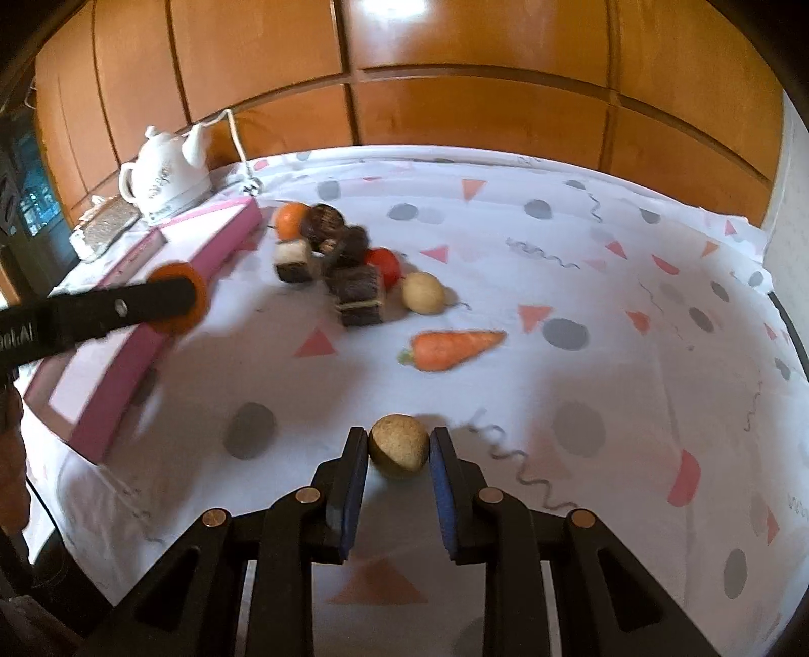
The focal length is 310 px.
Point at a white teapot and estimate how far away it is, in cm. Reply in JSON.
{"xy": [167, 181], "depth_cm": 35.1}
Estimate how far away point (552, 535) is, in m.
0.062
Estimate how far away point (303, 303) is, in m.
0.204
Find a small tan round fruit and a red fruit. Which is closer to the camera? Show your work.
Small tan round fruit: pixel (397, 441), depth ≈ 11.3 cm
Red fruit: pixel (380, 256), depth ≈ 20.1 cm
Compare the depths: 11.3 < 20.1
Closer: small tan round fruit
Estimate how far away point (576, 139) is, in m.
0.311
